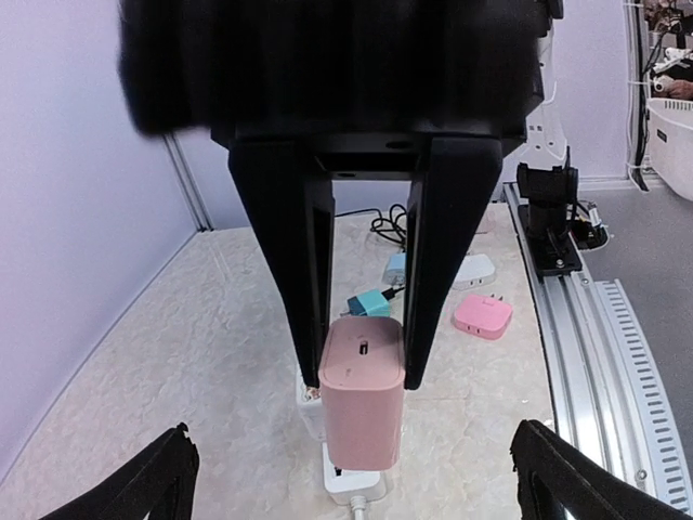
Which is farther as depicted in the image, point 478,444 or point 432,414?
point 432,414

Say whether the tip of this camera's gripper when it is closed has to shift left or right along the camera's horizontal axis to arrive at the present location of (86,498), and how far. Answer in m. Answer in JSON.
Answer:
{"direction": "left", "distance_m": 0.055}

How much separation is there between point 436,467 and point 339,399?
260 mm

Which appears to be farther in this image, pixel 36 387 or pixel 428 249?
pixel 36 387

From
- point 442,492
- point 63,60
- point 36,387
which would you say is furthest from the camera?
point 63,60

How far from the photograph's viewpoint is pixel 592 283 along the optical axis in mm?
442

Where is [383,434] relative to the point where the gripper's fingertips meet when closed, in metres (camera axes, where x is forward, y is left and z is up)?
(0.023, -0.011, -0.007)

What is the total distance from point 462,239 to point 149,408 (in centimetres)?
49.8

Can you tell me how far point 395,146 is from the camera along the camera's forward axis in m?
0.092

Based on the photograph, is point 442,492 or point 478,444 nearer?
point 442,492

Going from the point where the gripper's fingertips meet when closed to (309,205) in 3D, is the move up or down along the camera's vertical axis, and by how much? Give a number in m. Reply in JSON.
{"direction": "up", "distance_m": 0.065}

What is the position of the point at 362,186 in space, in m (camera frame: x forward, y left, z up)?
(0.802, -0.031, 0.156)

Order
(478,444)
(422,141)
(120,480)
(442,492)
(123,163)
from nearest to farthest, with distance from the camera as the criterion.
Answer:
(120,480)
(422,141)
(442,492)
(478,444)
(123,163)

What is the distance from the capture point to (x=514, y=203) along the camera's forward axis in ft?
2.206

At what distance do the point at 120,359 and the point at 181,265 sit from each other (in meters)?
0.270

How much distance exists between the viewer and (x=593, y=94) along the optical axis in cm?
57.9

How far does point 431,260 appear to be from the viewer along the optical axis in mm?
99

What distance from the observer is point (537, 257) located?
20.02 inches

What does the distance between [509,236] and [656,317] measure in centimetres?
27.4

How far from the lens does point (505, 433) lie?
0.317 metres

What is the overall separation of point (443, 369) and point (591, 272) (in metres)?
0.264

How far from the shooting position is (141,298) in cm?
69.2

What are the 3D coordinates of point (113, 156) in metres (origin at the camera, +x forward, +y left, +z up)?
(0.675, 0.489, 0.217)

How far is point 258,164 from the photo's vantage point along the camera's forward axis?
3.49 inches

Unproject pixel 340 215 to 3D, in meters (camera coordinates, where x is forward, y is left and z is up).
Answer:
(0.801, 0.015, 0.096)

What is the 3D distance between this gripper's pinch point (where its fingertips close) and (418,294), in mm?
46
